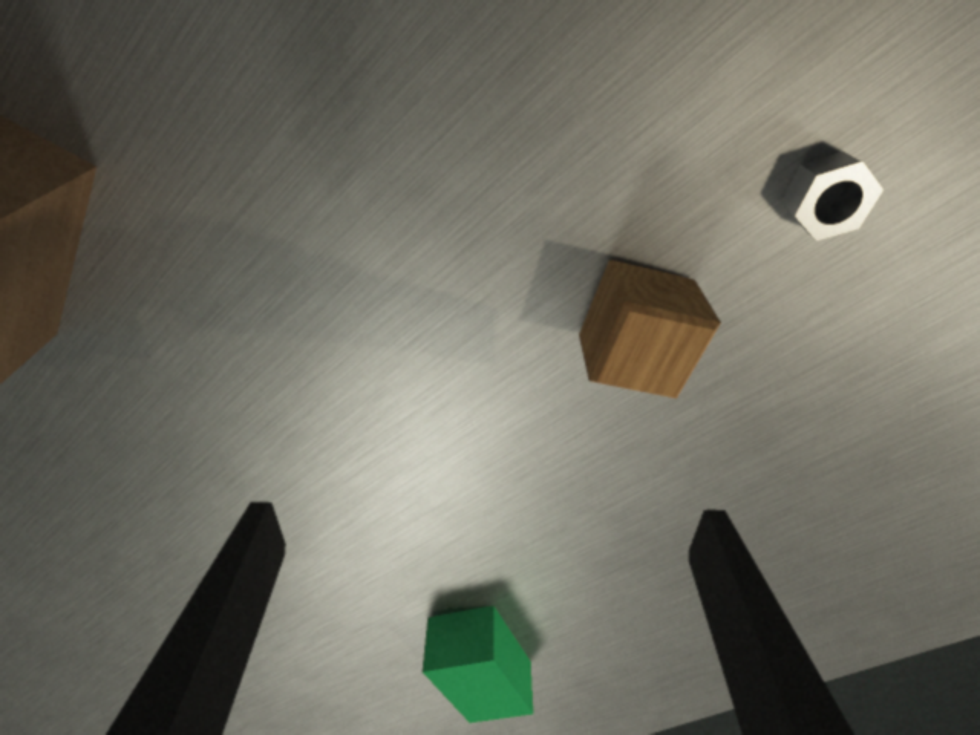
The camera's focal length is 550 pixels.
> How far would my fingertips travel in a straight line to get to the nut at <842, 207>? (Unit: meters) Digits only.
0.111
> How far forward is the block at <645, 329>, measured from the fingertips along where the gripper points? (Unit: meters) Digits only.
0.034
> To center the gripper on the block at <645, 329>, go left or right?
right
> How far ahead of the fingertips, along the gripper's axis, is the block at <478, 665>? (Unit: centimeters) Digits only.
3.7
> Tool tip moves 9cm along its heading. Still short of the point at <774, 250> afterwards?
No.
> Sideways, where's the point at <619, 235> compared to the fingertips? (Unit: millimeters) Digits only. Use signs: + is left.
-32
